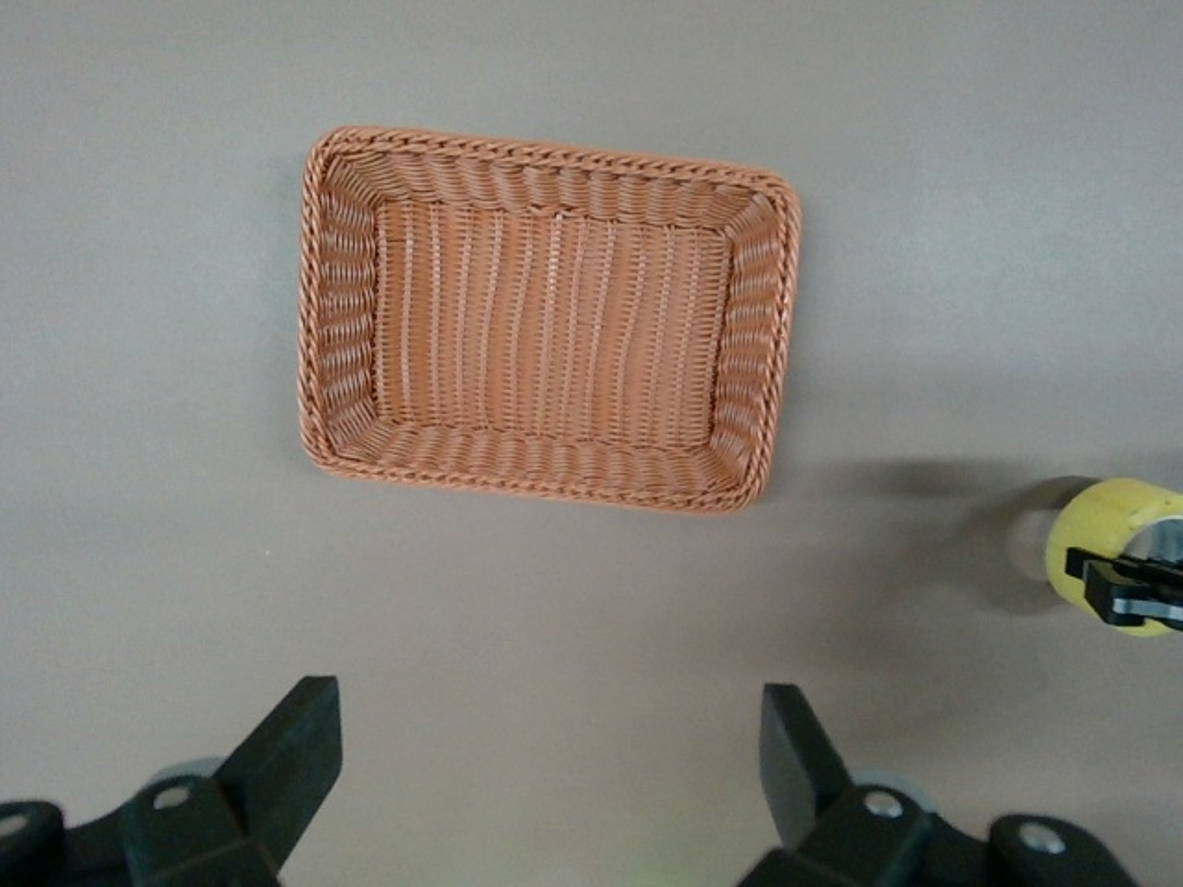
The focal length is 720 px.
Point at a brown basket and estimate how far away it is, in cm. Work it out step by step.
Location: (536, 318)
Endpoints: (302, 295), (786, 344)
Span in the image = √((786 - 302)² + (344 - 295)²) = 486 px
Physical span ≈ 34.0 cm
Depth = focal length × physical span / span in the image = 720 × 34.0 / 486 = 50.4 cm
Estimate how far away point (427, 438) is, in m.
0.560
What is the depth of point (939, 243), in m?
0.553
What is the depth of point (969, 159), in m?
0.541
